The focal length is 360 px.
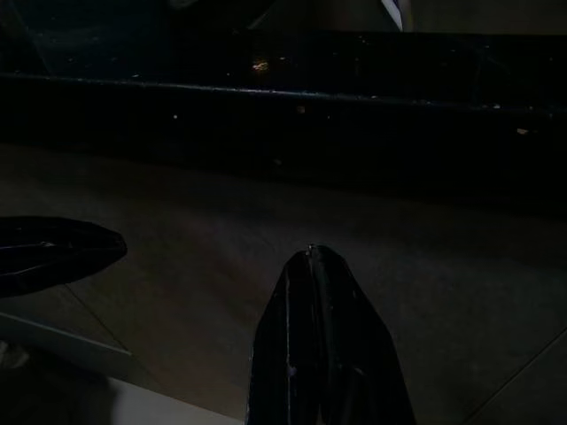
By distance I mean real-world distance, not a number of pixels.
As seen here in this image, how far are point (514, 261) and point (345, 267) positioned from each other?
0.465 ft

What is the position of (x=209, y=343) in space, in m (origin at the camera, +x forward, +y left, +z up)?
(0.438, 0.088, -0.171)

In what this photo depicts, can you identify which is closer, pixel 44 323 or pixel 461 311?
pixel 461 311

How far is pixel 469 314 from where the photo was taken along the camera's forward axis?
0.231 m

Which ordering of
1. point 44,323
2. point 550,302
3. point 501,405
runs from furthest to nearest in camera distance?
1. point 44,323
2. point 501,405
3. point 550,302

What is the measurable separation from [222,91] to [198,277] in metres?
0.208

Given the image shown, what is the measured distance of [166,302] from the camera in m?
0.384

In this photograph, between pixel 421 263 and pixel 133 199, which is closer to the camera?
pixel 421 263

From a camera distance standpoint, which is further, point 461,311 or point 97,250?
point 461,311

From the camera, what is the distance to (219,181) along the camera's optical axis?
21.2 centimetres

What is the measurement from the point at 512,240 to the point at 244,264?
177 millimetres

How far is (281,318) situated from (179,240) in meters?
0.216

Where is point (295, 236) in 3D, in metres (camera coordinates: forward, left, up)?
(0.228, -0.009, -0.020)

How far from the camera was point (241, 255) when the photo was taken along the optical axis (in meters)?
0.267

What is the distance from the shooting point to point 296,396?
0.063m

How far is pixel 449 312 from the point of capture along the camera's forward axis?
235 mm

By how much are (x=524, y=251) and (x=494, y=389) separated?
185 mm

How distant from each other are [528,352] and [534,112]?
0.205m

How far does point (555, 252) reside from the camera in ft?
0.568

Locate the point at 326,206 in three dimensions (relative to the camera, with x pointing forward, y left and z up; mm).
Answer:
(198, -26, -1)

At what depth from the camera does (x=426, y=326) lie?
257 millimetres

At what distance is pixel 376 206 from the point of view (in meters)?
0.186

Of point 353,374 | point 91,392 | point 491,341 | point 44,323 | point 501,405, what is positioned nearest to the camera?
point 353,374
